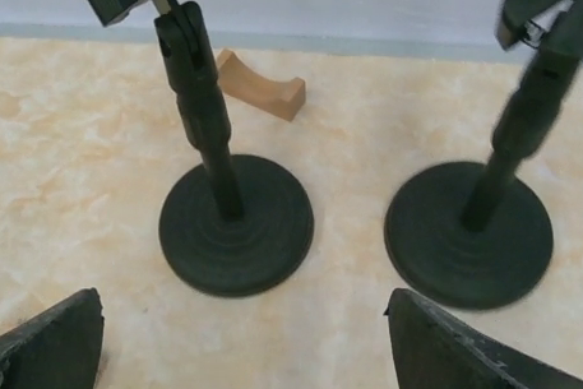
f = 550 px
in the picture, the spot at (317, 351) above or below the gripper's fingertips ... below
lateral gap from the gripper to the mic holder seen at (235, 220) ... left by 1.3 cm
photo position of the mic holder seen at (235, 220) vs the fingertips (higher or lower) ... higher
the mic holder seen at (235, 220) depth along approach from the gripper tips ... 16.8 cm
